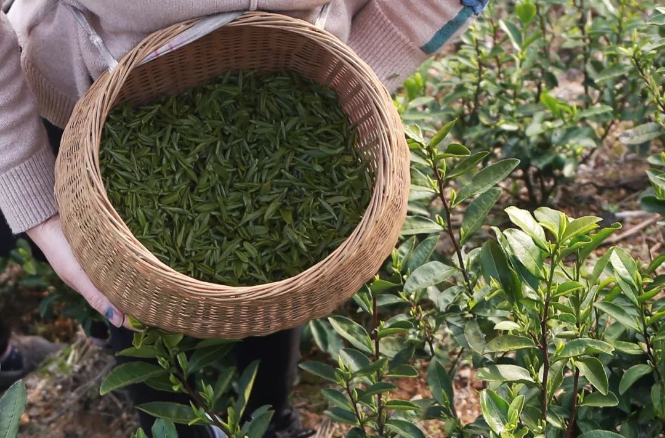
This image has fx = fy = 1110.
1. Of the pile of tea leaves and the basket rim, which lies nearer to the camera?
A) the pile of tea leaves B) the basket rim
B)
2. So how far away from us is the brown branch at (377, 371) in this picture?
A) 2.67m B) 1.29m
B)
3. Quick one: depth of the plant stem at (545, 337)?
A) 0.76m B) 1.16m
B)
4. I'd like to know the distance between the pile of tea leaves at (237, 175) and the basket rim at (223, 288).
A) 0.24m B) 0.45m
A)
